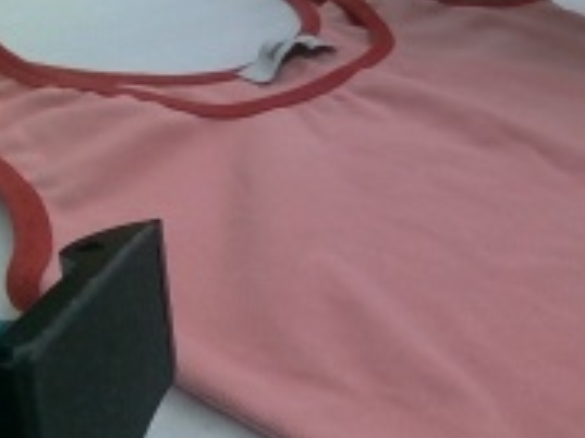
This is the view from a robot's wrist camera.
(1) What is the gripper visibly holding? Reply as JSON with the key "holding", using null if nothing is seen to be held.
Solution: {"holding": null}
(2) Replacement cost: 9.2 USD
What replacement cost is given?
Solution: 9.2 USD
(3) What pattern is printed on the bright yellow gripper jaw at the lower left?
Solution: The gripper jaw at the lower left is not yellow or patterned; it is plain black.
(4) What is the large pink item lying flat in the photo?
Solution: A sleeveless top
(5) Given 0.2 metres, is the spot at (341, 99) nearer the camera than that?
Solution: No.
